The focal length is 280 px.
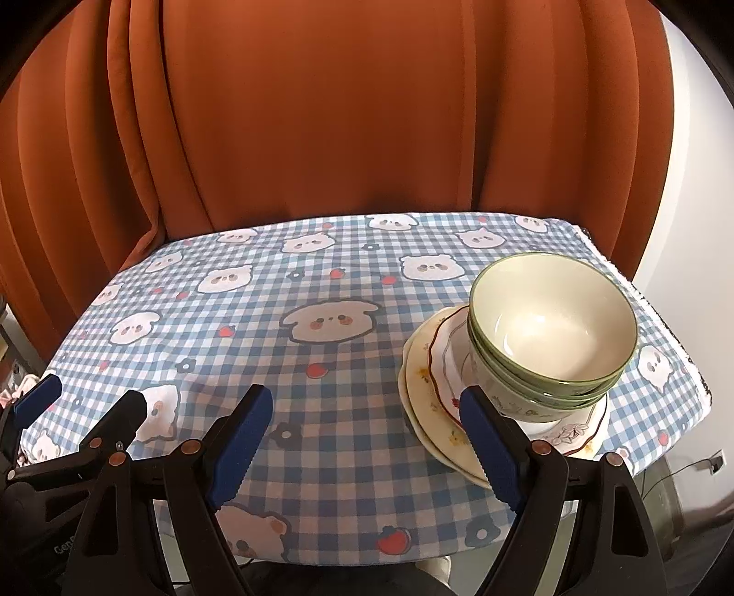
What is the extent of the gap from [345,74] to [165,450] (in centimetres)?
61.7

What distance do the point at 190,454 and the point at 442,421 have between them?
16.8cm

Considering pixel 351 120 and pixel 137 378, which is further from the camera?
pixel 351 120

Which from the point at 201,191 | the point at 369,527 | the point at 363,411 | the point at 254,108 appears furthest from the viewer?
the point at 201,191

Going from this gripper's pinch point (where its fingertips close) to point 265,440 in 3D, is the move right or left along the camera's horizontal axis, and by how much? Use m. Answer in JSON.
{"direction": "left", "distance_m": 0.089}

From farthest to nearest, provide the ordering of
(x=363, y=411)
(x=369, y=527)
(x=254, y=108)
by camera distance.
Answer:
(x=254, y=108), (x=363, y=411), (x=369, y=527)

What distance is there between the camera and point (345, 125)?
0.450 metres

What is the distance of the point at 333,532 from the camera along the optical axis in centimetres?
16.2

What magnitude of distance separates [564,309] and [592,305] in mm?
26

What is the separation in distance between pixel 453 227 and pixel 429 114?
0.241 metres

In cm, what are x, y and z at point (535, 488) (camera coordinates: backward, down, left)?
(-5.4, 4.6, -4.5)

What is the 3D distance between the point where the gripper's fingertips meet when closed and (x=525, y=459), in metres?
0.079

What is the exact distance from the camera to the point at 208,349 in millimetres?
305

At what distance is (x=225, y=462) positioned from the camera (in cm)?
6.8

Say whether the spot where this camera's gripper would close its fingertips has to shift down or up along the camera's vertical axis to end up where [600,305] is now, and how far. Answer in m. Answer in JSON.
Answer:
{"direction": "up", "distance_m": 0.044}

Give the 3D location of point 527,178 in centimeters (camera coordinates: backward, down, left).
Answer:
(-52.8, -32.1, -38.3)

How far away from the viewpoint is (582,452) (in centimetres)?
14.5

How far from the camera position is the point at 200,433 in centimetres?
22.1

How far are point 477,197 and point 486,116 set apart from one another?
7.80 inches

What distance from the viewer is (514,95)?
39.2cm

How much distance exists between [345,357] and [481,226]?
0.437 m

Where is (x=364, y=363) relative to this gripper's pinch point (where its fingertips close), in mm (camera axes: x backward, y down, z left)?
(-159, 14, 2)

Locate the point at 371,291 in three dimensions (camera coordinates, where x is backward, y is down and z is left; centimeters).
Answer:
(-38.2, -3.0, -0.9)

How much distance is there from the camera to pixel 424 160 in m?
0.505

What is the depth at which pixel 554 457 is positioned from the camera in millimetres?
63

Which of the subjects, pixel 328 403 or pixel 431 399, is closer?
pixel 431 399

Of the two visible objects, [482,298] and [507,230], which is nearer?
[482,298]
